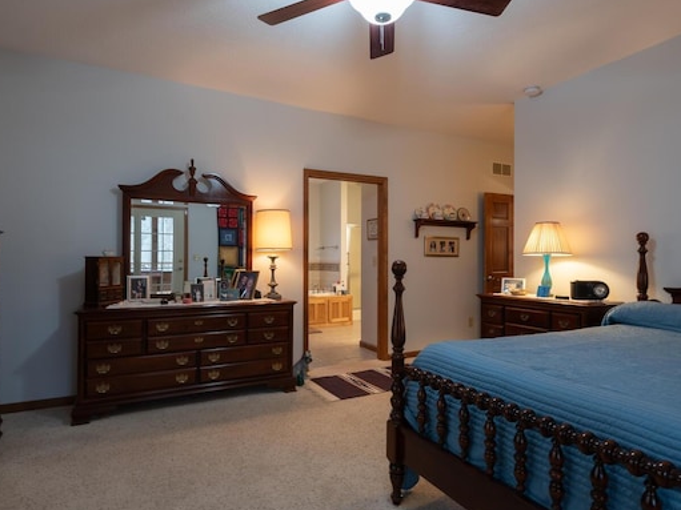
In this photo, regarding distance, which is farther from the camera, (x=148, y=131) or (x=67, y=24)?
(x=148, y=131)

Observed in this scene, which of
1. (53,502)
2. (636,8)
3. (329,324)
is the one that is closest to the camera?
(53,502)

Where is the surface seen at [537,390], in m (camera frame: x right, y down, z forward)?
(0.64, 0.44, 1.42)

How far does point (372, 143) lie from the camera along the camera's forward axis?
15.3 feet

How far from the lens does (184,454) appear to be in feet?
8.16

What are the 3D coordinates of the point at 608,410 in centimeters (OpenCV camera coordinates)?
(74, 43, 121)

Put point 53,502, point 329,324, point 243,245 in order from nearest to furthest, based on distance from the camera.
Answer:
point 53,502
point 243,245
point 329,324

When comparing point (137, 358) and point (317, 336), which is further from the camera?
point (317, 336)

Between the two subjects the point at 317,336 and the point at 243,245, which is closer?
the point at 243,245

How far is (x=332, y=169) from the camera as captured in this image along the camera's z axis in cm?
439

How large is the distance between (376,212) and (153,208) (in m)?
2.40

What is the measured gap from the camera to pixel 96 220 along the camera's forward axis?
11.3 ft

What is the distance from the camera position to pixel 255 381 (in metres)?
3.52

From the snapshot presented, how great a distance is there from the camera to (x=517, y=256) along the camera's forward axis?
4.12 metres

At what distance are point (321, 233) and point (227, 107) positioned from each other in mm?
4549

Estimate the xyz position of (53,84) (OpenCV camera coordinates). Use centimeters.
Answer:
(-213, -127, 330)

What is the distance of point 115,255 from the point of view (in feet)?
11.3

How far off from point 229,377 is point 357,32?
2643 mm

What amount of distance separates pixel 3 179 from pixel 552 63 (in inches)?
161

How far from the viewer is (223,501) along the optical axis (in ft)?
6.61

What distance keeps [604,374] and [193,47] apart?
3094 mm

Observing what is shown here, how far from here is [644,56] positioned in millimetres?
3112

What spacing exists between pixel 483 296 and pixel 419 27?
2.15 m
